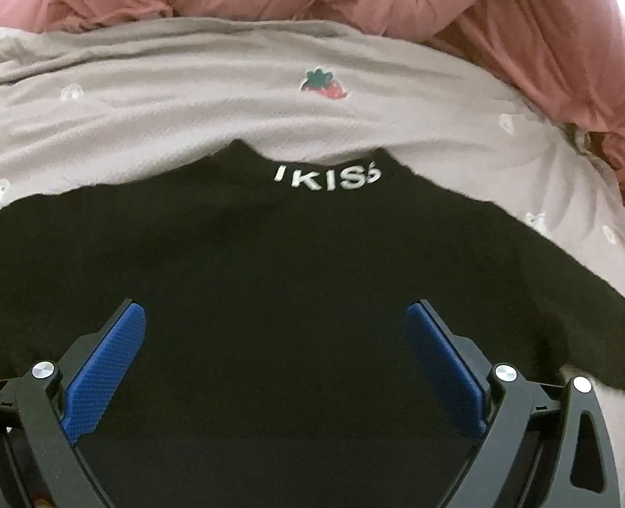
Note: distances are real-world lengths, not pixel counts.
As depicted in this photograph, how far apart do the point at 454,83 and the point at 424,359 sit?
451mm

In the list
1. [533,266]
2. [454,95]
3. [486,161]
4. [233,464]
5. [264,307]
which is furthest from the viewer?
[454,95]

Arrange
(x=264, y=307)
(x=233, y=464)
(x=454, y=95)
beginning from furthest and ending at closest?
(x=454, y=95)
(x=264, y=307)
(x=233, y=464)

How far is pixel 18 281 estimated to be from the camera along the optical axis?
0.488ft

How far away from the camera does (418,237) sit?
24.5 centimetres

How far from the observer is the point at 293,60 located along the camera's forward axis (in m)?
0.356

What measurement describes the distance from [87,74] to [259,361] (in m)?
0.398

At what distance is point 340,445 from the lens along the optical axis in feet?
0.499

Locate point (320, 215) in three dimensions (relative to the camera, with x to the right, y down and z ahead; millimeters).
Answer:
(6, -29, 236)

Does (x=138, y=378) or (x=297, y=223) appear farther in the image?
(x=297, y=223)

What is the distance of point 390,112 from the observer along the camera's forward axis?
333mm

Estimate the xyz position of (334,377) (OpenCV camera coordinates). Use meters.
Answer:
(0.014, 0.070, 0.172)

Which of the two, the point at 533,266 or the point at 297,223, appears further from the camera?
the point at 533,266

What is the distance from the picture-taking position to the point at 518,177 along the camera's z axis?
13.19 inches

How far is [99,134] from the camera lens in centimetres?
23.5

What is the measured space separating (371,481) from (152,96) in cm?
38.1

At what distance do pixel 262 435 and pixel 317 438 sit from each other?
0.095 feet

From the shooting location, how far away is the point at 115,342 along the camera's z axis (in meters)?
0.085

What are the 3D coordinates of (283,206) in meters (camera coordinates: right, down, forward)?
(-0.021, -0.035, 0.233)

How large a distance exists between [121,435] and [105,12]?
1.592 feet

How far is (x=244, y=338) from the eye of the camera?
0.573ft

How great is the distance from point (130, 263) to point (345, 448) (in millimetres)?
171

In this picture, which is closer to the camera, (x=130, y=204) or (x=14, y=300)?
(x=14, y=300)
